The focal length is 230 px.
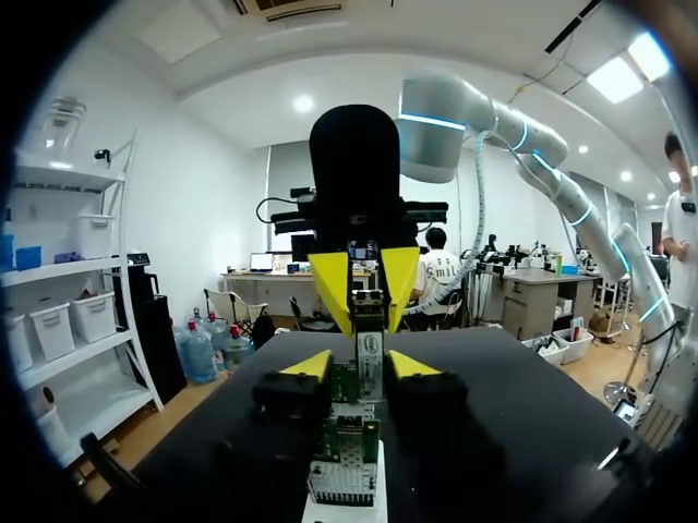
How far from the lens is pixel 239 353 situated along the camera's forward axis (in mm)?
1300

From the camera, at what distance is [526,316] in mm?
1501

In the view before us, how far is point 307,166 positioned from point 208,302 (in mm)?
2173

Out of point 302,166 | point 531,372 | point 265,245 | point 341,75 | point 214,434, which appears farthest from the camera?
point 265,245

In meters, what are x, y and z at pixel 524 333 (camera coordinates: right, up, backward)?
(1.385, -0.571, -1.509)

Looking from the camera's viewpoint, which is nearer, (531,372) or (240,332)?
(531,372)

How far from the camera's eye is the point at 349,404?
19.1 centimetres

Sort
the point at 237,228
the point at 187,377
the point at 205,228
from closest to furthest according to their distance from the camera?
the point at 187,377 < the point at 205,228 < the point at 237,228

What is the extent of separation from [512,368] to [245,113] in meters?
2.899

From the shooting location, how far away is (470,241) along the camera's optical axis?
291.3 cm

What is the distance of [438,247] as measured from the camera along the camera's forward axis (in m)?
2.081

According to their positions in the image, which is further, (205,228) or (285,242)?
(285,242)

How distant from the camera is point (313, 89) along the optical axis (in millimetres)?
1680

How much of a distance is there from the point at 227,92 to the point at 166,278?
1800 millimetres

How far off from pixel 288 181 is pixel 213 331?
2.279 m

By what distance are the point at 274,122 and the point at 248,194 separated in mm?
1117

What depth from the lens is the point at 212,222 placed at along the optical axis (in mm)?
2152

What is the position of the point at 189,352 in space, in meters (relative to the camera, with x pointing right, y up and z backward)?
(-1.252, -0.634, -1.254)

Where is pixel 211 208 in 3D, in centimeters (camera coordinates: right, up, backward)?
(-165.8, 64.5, -211.5)

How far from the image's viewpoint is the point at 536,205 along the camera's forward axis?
8.820 ft

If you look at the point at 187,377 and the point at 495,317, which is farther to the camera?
the point at 495,317

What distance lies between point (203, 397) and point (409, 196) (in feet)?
10.324

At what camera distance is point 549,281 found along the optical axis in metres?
1.462
